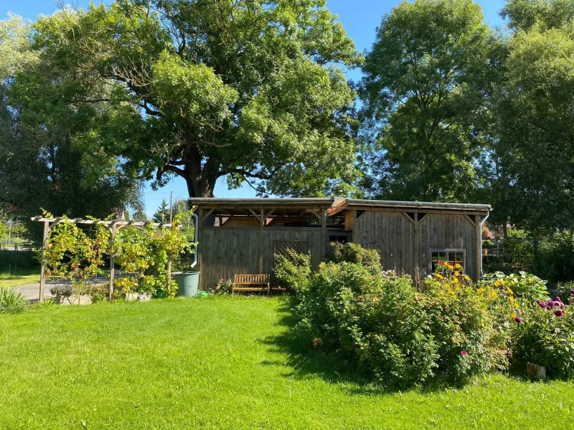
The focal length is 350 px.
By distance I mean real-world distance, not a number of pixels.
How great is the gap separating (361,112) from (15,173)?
20221mm

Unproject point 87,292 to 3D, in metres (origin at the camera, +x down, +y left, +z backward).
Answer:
(2.12, 5.49, -9.71)

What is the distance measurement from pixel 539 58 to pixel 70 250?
19.8 m

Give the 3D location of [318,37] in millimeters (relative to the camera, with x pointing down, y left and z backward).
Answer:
(-9969, -1752, -19828)

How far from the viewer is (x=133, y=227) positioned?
33.4 ft

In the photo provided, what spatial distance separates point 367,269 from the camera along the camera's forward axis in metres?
7.85

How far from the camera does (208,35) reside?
55.4 ft

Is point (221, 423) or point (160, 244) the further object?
point (160, 244)

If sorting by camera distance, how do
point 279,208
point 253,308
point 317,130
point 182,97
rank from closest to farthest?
1. point 253,308
2. point 279,208
3. point 182,97
4. point 317,130

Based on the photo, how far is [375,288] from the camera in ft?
17.9

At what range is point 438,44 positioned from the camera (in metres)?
21.6

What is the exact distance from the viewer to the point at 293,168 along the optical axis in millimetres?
18109

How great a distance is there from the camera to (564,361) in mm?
4297

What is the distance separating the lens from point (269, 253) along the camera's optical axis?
38.3 feet

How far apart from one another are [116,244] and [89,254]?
704 millimetres

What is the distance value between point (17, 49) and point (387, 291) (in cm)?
2423

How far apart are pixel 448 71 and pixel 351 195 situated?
946cm

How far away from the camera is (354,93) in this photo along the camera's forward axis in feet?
68.5

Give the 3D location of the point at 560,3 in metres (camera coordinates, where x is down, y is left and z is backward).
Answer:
(-11.32, -14.66, -18.92)

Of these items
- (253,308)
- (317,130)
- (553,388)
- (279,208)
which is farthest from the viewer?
(317,130)

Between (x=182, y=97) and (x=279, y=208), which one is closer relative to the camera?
(x=279, y=208)

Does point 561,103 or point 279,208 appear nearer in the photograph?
point 279,208

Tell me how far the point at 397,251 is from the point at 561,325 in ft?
24.0
